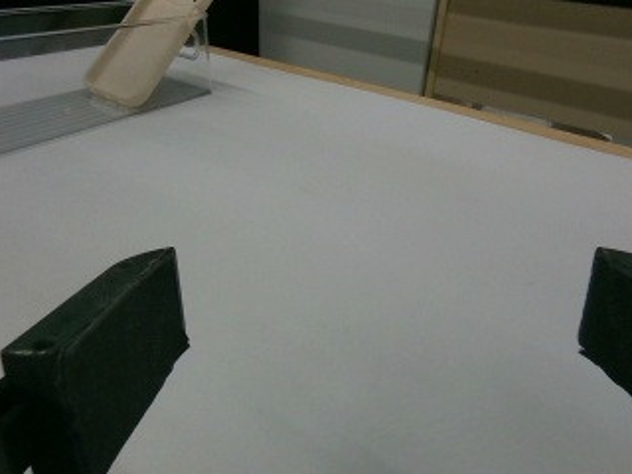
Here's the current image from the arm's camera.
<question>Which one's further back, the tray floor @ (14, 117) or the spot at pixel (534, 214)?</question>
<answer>tray floor @ (14, 117)</answer>
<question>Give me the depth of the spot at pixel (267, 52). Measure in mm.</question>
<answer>1806</answer>
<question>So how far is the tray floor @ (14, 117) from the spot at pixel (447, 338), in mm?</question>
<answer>374</answer>
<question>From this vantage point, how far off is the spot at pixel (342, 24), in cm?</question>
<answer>154.9</answer>
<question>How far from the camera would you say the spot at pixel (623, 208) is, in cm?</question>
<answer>27.7</answer>
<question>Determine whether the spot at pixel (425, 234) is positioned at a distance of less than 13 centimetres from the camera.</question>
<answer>No</answer>
